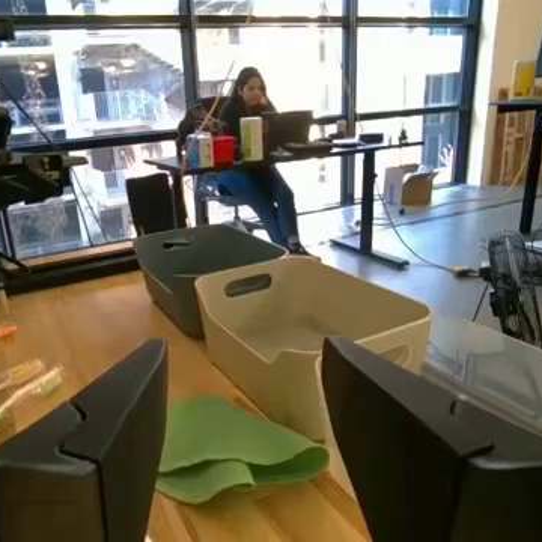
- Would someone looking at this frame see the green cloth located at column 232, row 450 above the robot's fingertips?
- No.
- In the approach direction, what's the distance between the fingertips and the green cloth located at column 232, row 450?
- ~17.1 centimeters.
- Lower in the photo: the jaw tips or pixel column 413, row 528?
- Pixel column 413, row 528.
